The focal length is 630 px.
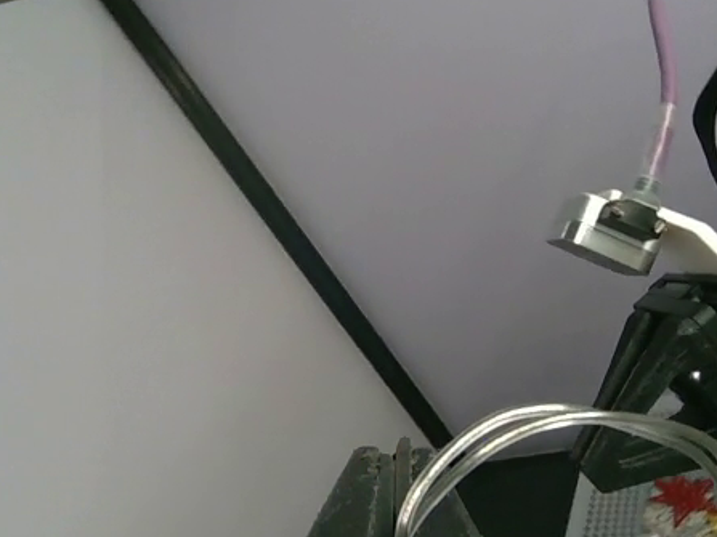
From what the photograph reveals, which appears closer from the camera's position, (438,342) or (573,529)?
(573,529)

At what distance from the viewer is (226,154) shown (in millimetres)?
937

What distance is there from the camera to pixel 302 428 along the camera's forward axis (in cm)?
91.3

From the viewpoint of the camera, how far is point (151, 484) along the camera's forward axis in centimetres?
72.2

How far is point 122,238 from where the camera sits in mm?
787

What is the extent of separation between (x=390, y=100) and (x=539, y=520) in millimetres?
617

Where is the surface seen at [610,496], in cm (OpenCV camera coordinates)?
(31.3, 28.3, 76.4)

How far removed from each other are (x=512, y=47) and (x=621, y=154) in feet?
0.587

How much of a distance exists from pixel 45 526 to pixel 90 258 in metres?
0.289

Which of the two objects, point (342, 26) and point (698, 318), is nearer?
point (698, 318)

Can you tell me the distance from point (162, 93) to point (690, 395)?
820 mm

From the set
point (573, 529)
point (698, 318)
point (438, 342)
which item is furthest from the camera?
point (438, 342)

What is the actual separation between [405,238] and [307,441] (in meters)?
0.326

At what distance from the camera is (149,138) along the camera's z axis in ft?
2.818

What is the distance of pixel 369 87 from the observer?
810mm

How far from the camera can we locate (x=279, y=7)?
0.803 meters

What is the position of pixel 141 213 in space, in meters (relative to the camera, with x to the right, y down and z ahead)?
(-0.275, -0.070, 0.817)

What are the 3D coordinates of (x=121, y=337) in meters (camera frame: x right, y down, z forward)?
(-0.275, 0.080, 0.747)

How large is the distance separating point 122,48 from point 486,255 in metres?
0.575

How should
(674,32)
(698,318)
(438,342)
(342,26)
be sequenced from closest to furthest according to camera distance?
1. (698,318)
2. (674,32)
3. (342,26)
4. (438,342)

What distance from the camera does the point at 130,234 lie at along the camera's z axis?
2.612ft

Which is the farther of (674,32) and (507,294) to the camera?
(507,294)

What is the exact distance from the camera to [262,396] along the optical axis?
875mm
